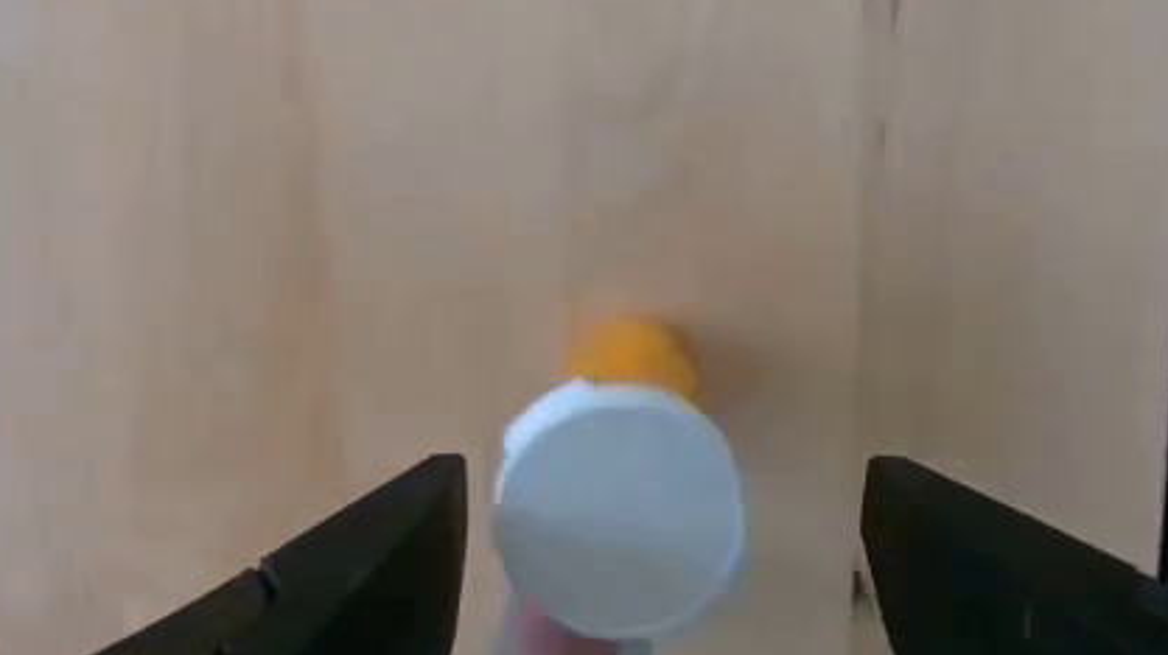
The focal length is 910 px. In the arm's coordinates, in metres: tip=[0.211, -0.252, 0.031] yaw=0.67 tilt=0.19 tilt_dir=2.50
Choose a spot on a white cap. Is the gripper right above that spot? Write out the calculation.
White cap: at (623, 485)
Where the gripper would land: (683, 501)
Offset right in the image: about -0.007 m
Offset up in the image: about 0.008 m
Image right, in the arm's axes = (cos(yaw), sin(yaw)) = (cos(0.67), sin(0.67)) = (0.784, 0.621)
Image up, in the arm's axes = (-sin(yaw), cos(yaw)) = (-0.621, 0.784)
Move = offset right * image right + offset up * image up = -0.007 * (0.784, 0.621) + 0.008 * (-0.621, 0.784) = (-0.010, 0.002) m
Target = tip + move = (0.211, -0.252) + (-0.010, 0.002) = (0.201, -0.250) m
Length of the move = sqrt((-0.010)^2 + 0.002^2) = 0.010 m
Lined up (within 0.02 m)? 0.010 < 0.02, so yes
